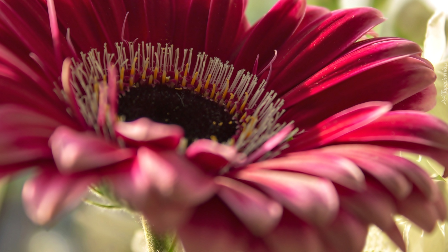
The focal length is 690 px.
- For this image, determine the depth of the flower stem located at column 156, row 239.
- 9.7 cm
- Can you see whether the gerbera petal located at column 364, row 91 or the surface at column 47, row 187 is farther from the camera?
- the gerbera petal located at column 364, row 91
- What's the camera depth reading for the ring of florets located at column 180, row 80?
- 13.9 cm
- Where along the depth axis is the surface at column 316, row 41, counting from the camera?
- 12.1 cm
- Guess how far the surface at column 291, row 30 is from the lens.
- 12.5 cm
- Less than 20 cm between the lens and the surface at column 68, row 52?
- yes
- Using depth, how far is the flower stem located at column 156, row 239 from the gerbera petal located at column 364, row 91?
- 4.2 cm
